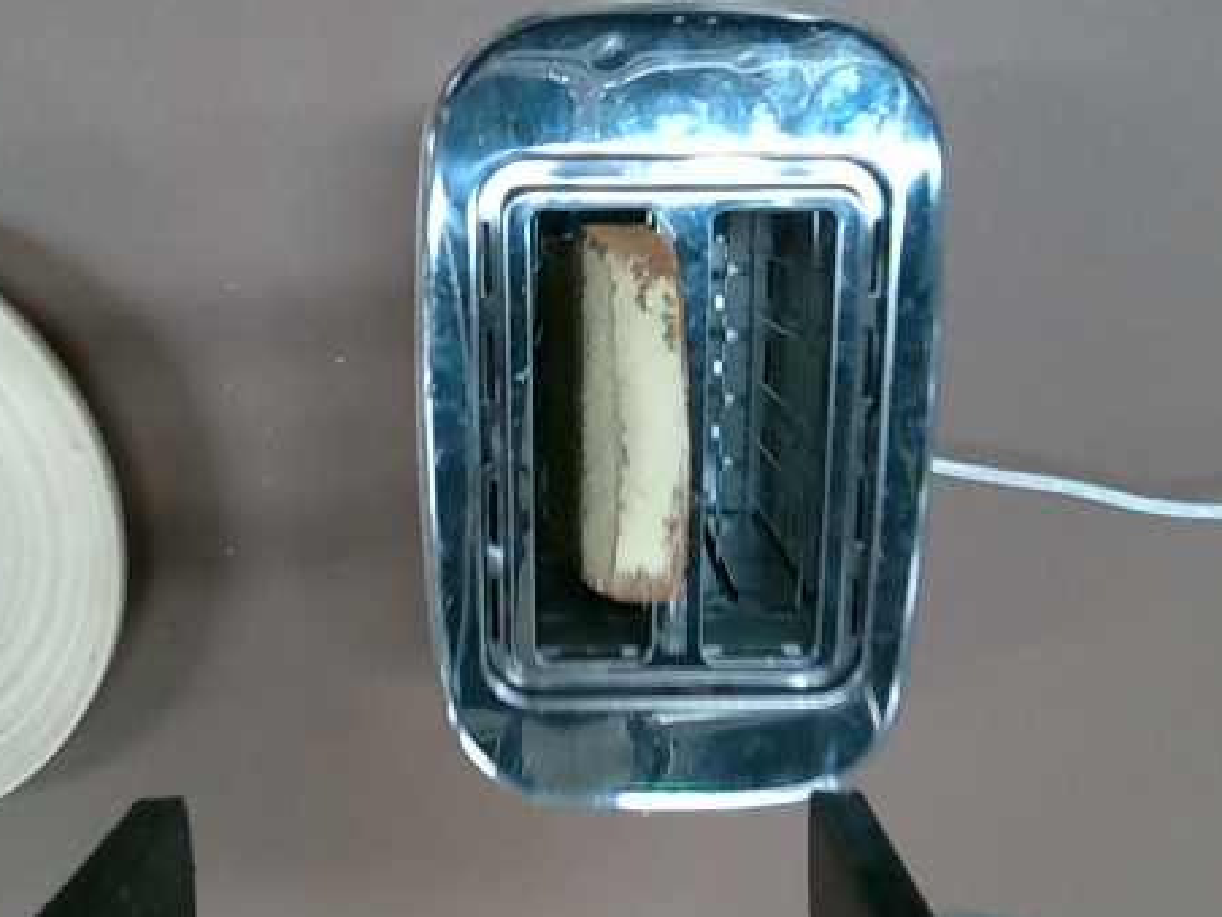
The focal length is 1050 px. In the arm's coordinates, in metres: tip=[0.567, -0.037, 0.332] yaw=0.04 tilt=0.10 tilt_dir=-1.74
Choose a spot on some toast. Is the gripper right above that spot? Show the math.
Toast: at (628, 415)
Going straight down, the gripper lands at: (541, 509)
Offset right in the picture ≈ 0.025 m
Offset up in the picture ≈ 0.041 m
Picture right, in the arm's axes = (cos(yaw), sin(yaw)) = (cos(0.04), sin(0.04)) = (0.999, 0.040)
Picture up, in the arm's axes = (-sin(yaw), cos(yaw)) = (-0.040, 0.999)
Move = offset right × picture right + offset up × picture up = 0.025 × (0.999, 0.040) + 0.041 × (-0.040, 0.999) = (0.023, 0.042) m
New position = tip + move = (0.567, -0.037) + (0.023, 0.042) = (0.590, 0.005) m
Distance to move = √(0.023² + 0.042²) = 0.048 m
Lined up (within 0.02 m)? 0.048 ≥ 0.02, so no
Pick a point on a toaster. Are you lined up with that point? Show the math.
Toaster: at (915, 323)
Going straight down, the gripper lands at: (541, 509)
Offset right in the picture ≈ 0.110 m
Offset up in the picture ≈ 0.058 m
Picture right, in the arm's axes = (cos(yaw), sin(yaw)) = (cos(0.04), sin(0.04)) = (0.999, 0.040)
Picture up, in the arm's axes = (-sin(yaw), cos(yaw)) = (-0.040, 0.999)
Move = offset right × picture right + offset up × picture up = 0.110 × (0.999, 0.040) + 0.058 × (-0.040, 0.999) = (0.108, 0.062) m
New position = tip + move = (0.567, -0.037) + (0.108, 0.062) = (0.675, 0.025) m
Distance to move = √(0.108² + 0.062²) = 0.125 m
Lined up (within 0.02 m)? 0.125 ≥ 0.02, so no
